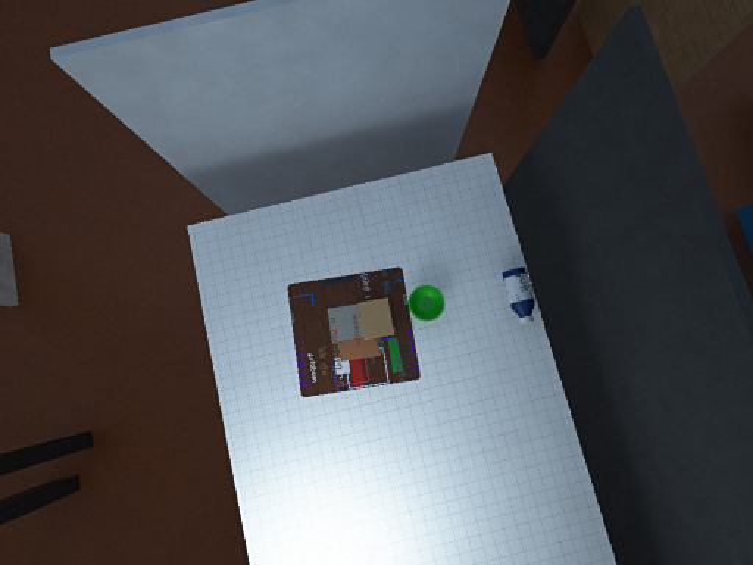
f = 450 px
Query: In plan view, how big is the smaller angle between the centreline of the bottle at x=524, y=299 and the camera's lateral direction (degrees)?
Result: 77
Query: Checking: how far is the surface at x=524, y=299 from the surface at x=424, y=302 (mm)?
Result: 230
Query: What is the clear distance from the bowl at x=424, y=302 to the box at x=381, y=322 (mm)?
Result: 45
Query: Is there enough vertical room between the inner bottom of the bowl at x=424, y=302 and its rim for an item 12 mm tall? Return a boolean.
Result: true
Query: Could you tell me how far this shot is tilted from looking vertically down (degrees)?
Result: 9
